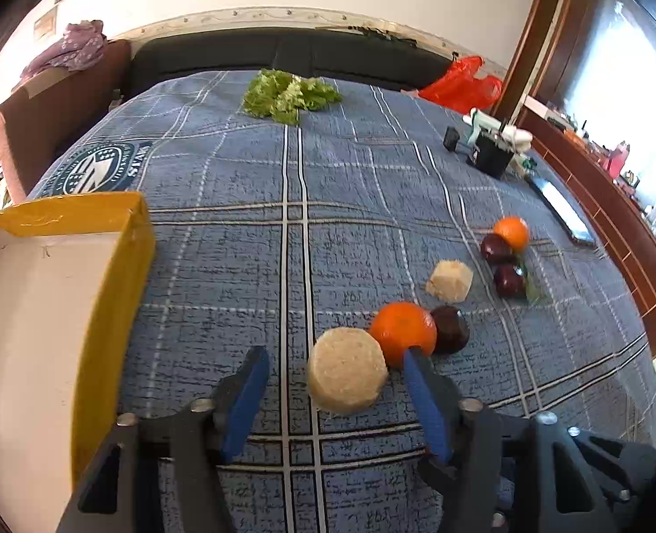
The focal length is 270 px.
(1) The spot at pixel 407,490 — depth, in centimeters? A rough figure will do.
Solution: 10 centimeters.
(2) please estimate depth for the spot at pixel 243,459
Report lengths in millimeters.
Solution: 97 millimeters.
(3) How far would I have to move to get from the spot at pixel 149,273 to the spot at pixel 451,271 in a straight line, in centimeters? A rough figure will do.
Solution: 19 centimeters.
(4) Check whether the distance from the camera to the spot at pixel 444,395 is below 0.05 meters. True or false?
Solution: False.
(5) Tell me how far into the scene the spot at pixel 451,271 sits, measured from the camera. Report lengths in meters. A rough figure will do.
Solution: 0.16 meters.
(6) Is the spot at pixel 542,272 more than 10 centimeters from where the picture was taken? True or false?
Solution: True.
